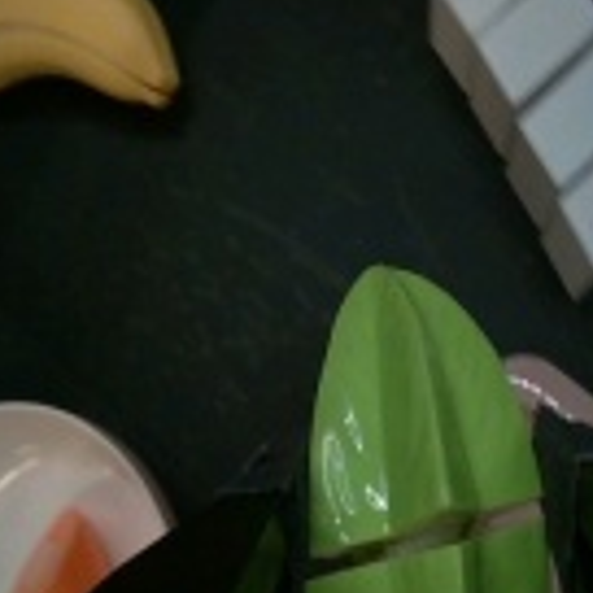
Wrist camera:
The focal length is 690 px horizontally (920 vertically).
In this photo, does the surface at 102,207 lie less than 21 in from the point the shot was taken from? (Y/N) Y
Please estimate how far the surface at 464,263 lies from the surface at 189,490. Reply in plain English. ~4.5 in
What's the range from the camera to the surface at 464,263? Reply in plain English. Somewhere near 9.5 in.
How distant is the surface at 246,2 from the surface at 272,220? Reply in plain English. The distance is about 2.6 in.
